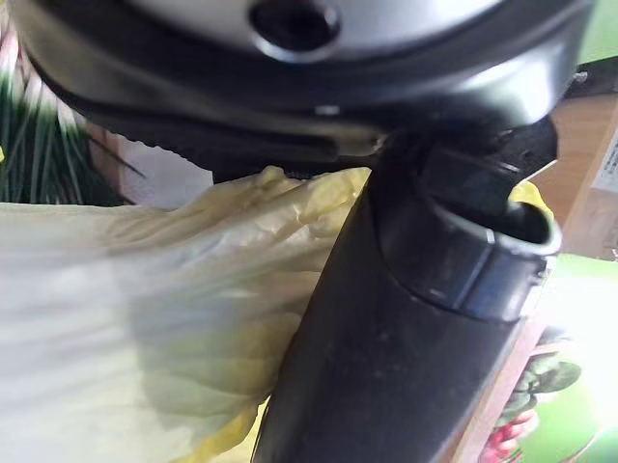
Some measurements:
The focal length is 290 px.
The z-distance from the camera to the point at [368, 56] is 4 cm.
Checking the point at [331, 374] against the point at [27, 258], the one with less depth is the point at [331, 374].
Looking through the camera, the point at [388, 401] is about 5 cm away.
